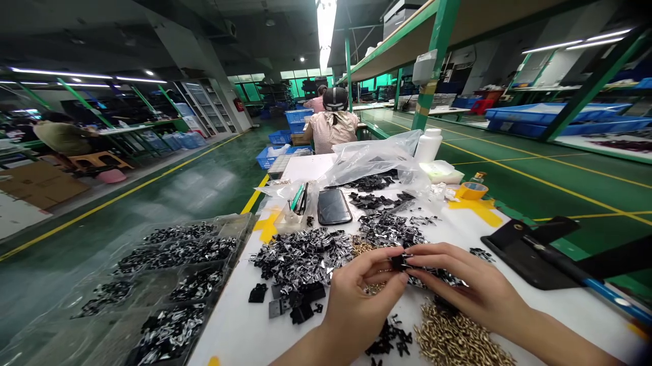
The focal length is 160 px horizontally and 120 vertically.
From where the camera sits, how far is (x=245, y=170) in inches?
93.93

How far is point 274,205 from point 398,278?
39.5 cm

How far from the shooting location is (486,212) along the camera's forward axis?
15.33 inches

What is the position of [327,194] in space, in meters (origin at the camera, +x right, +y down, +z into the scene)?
(-0.019, 0.051, 0.537)

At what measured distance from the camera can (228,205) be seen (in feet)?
5.76

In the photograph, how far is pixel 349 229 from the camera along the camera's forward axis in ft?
1.19

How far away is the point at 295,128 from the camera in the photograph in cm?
298.6

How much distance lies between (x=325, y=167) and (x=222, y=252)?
534 millimetres

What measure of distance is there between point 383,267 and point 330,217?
308 mm

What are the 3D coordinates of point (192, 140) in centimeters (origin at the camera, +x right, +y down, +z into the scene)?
(-320.4, -128.4, 370.6)

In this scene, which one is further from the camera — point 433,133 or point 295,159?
point 295,159

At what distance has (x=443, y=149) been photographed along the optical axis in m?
0.85

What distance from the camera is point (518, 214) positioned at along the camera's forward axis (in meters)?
0.39

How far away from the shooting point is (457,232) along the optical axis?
343 mm

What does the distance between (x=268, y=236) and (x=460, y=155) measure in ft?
2.99

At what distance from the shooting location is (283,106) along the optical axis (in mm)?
6735

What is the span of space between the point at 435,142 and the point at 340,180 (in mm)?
385

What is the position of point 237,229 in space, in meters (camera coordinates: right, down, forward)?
(-0.347, 0.225, 0.587)

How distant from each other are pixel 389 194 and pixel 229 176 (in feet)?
8.30
